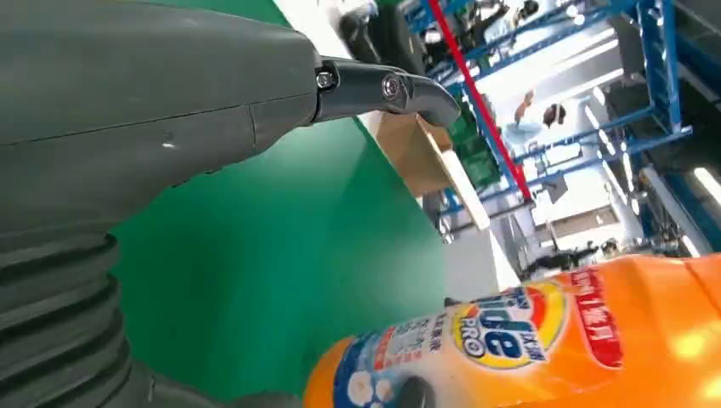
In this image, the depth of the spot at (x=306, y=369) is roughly 0.469 m.
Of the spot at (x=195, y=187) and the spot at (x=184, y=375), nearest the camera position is the spot at (x=184, y=375).
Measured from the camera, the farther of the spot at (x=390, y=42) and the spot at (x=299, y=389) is the spot at (x=390, y=42).
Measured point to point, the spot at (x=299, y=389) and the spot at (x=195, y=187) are 0.275 m apart.
